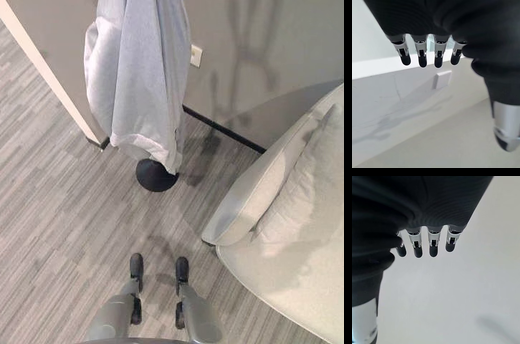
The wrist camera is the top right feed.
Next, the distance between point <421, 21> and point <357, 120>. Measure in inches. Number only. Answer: 17.3
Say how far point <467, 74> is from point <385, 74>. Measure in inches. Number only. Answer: 15.4
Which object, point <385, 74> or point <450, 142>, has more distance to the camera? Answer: point <450, 142>
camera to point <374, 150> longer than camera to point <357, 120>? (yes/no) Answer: Yes.
